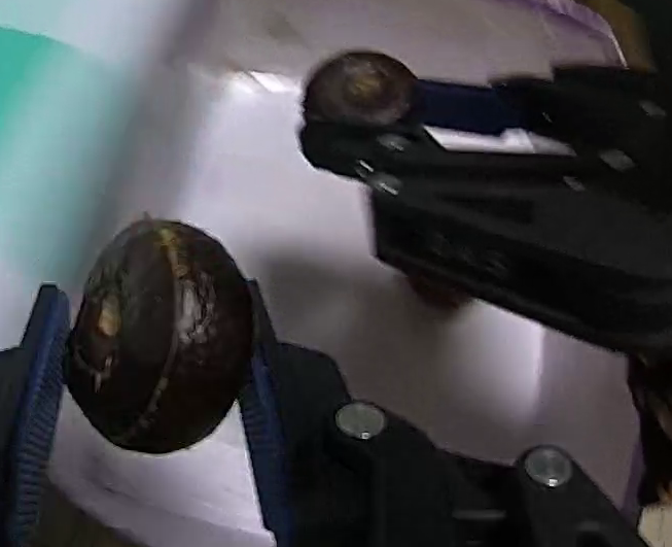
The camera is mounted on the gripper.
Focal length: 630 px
which is nearer, the spot at pixel column 460, row 443 or the spot at pixel column 28, row 486
spot at pixel column 28, row 486
Based on this photo, what's the distance between the spot at pixel column 473, row 447 and the spot at pixel column 570, row 174 (centimetres)? Roughly is fine. Number only.
26
camera distance: the spot at pixel column 283, row 100 less than the spot at pixel column 473, row 447?
No
In terms of distance to the camera, which is greater: the spot at pixel column 570, row 174 or the spot at pixel column 370, row 36?
spot at pixel column 370, row 36
